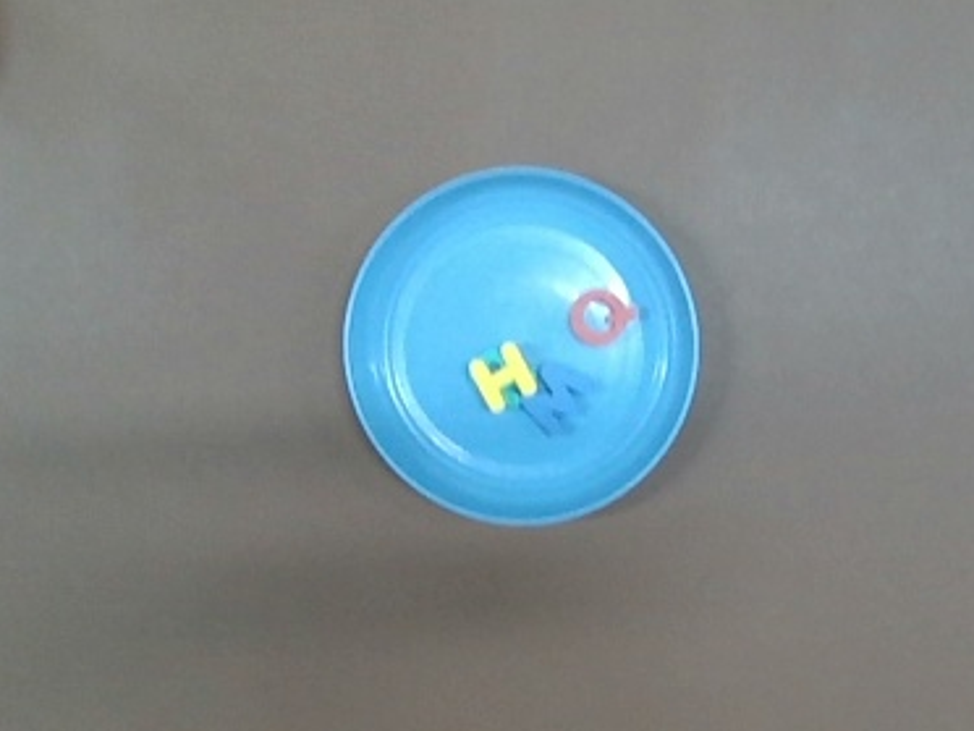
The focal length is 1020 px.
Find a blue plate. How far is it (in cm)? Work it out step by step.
Location: (522, 328)
Edges: (521, 168), (521, 522)
Size in the image = 522 - 168 = 354 px
Real size ~ 19.7 cm
Distance from the camera = focal length * real size / size in the image = 1020 * 19.7 / 354 = 56.8 cm
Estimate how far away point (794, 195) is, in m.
0.569
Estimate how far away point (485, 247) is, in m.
0.575
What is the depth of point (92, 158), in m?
0.592
